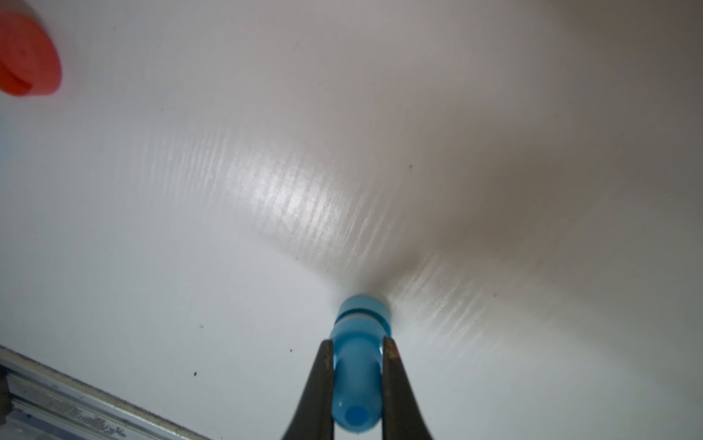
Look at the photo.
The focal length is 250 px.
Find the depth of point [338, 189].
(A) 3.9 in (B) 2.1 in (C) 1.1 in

(A)

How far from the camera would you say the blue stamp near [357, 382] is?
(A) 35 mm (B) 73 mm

(B)

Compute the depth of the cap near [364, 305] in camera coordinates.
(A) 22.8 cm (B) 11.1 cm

(B)

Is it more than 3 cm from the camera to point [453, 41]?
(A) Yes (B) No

(A)

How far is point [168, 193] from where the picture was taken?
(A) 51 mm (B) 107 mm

(B)

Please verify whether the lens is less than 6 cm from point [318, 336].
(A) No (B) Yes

(A)

